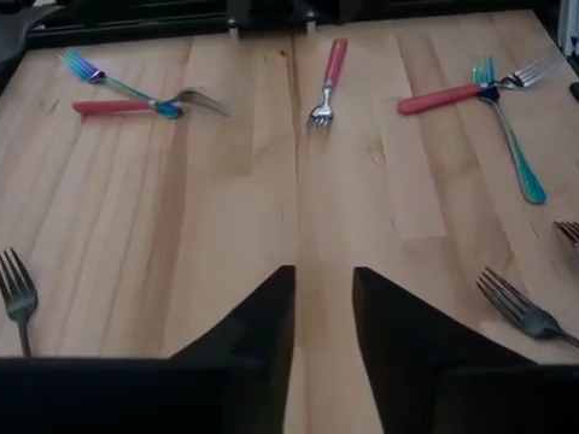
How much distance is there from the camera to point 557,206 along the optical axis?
355mm

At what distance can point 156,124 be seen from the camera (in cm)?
46.0

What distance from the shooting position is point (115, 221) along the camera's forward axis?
38.6 cm

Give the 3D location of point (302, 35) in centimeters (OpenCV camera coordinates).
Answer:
(1.8, -24.9, 53.6)

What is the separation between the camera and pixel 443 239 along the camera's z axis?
1.132 feet

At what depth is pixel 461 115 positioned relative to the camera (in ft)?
1.41

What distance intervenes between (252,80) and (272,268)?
0.26 metres

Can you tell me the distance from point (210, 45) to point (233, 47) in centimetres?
3.4

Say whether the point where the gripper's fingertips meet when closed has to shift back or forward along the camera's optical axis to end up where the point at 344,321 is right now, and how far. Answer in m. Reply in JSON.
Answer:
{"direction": "forward", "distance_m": 0.203}

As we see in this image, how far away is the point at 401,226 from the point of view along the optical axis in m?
0.36

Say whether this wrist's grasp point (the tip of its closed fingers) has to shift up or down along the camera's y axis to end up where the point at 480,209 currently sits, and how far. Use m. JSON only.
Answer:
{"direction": "up", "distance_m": 0.027}

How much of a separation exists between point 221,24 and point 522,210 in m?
0.45

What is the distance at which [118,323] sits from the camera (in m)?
0.33

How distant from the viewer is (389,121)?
433 mm

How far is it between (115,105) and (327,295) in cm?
34.7

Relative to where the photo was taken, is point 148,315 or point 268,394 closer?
point 268,394

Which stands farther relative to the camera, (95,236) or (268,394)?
(95,236)

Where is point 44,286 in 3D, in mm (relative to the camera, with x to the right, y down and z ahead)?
(-221, 63, 352)

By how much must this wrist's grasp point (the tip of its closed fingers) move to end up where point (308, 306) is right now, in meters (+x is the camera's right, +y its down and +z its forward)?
(0.004, 0.054, 0.212)

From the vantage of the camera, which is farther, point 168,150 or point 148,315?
point 168,150

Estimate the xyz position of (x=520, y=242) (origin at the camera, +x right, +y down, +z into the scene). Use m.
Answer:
(0.203, 0.023, 0.337)

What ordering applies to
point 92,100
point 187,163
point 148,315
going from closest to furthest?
point 148,315 < point 187,163 < point 92,100

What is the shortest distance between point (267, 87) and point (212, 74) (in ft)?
0.26

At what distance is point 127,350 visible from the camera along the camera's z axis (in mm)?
313

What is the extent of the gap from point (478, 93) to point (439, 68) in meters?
0.06

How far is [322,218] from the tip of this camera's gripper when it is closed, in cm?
26.0

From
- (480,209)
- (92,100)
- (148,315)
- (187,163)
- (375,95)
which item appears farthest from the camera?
(92,100)
